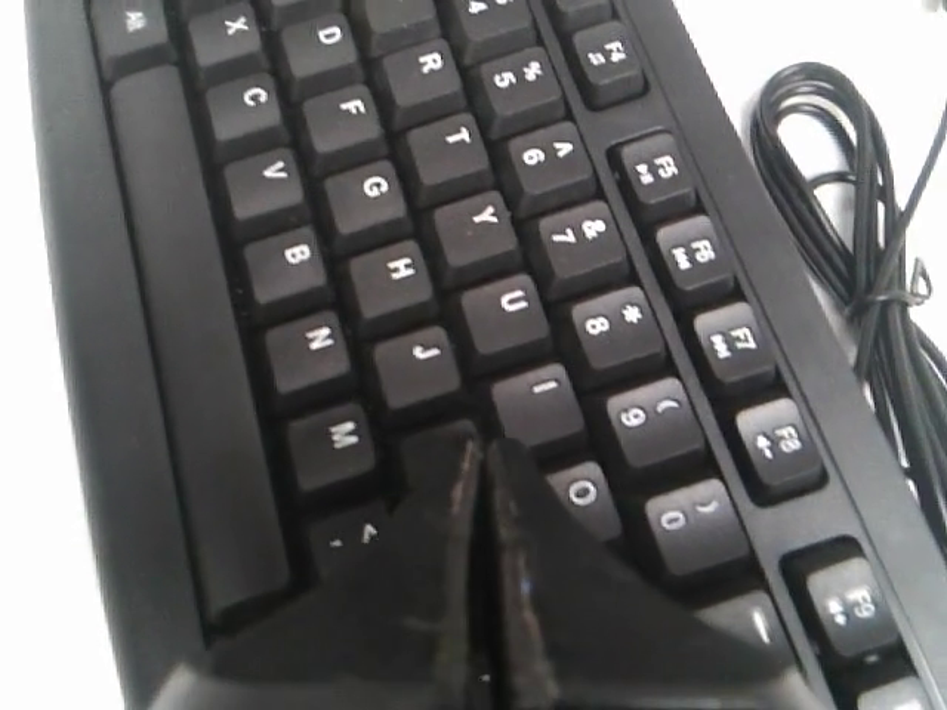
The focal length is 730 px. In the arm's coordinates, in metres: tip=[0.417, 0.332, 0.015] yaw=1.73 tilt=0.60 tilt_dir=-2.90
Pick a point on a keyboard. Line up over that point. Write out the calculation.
Keyboard: at (164, 283)
Spot straight below the gripper: (482, 529)
Gap right in the image: about -0.064 m
Gap up in the image: about 0.046 m
Image right, in the arm's axes = (cos(yaw), sin(yaw)) = (cos(1.73), sin(1.73)) = (-0.159, 0.987)
Image up, in the arm's axes = (-sin(yaw), cos(yaw)) = (-0.987, -0.159)
Move = gap right * image right + gap up * image up = -0.064 * (-0.159, 0.987) + 0.046 * (-0.987, -0.159) = (-0.035, -0.070) m
Target = tip + move = (0.417, 0.332) + (-0.035, -0.070) = (0.382, 0.262) m
Distance to move = sqrt((-0.035)^2 + (-0.070)^2) = 0.078 m
Lined up to begin with (within 0.02 m)? 0.078 >= 0.02, so no
